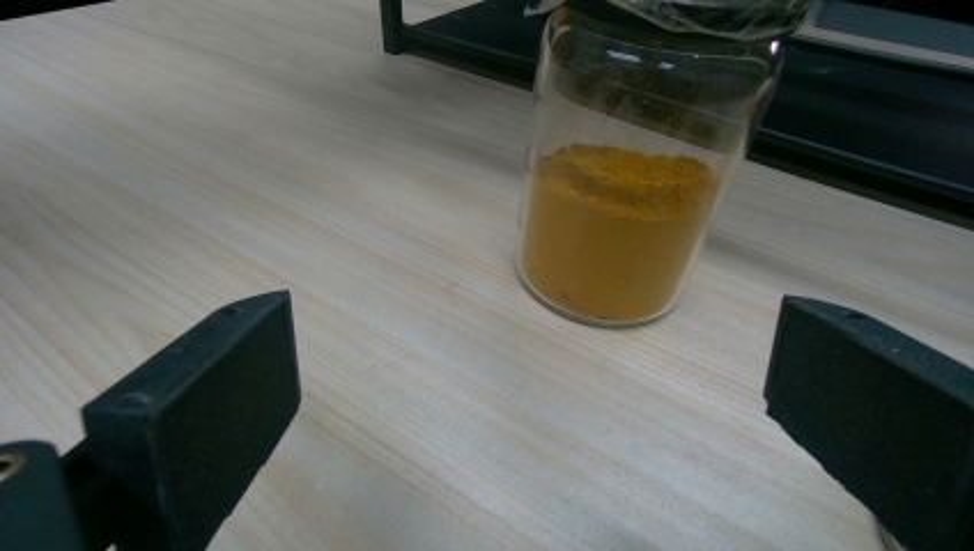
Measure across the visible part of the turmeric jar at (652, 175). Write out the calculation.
Real size ≈ 5.2 cm
Opposite edges: (532, 148), (723, 191)
Size in the image = √((723 - 532)² + (191 - 148)²) = 196 px
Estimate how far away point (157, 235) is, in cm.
17.5
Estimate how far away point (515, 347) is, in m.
0.149
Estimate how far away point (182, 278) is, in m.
0.160
